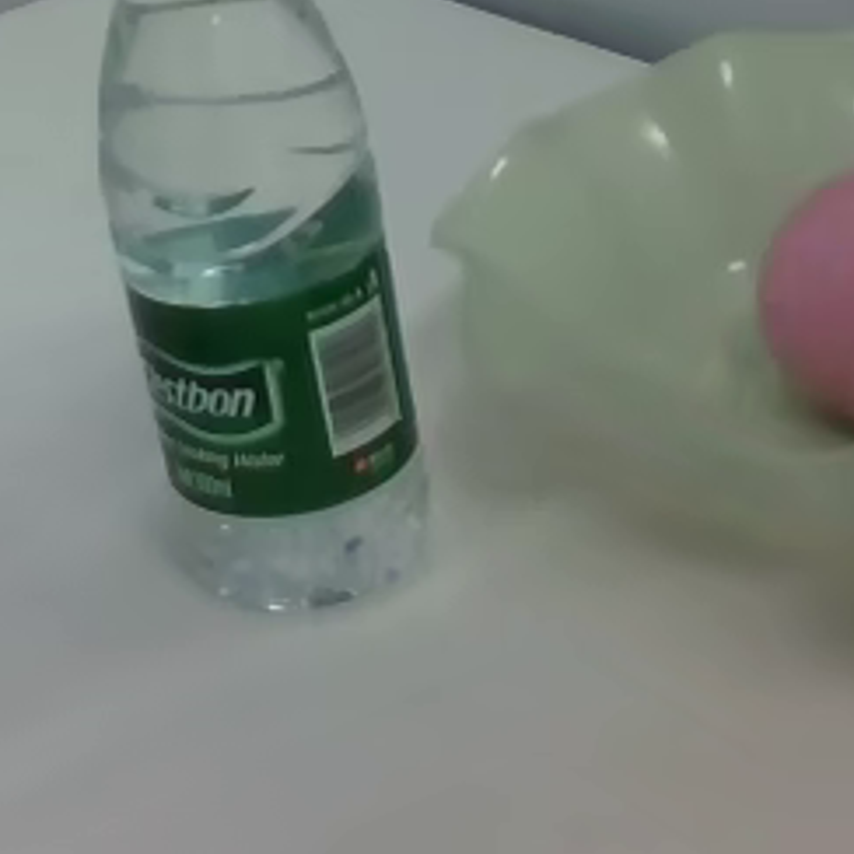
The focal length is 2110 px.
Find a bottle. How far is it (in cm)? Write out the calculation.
Pixel: (236, 159)
Endpoints: (113, 240), (377, 186)
Span in pixels = sqrt((377 - 113)^2 + (240 - 186)^2) = 269 px
True span ≈ 5.8 cm
Distance = focal length * true span / span in pixels = 2110 * 5.8 / 269 = 45.5 cm
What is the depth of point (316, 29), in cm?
45.2
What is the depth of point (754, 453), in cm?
42.9
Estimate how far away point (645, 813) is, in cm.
40.3
